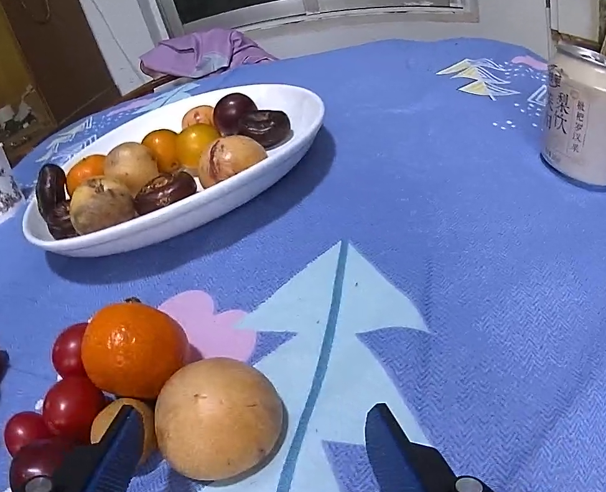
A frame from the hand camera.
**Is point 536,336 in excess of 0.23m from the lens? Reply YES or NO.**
NO.

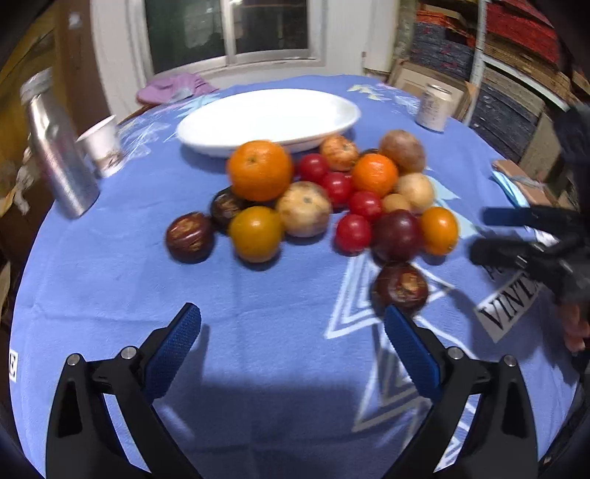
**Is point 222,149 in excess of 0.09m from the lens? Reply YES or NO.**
YES.

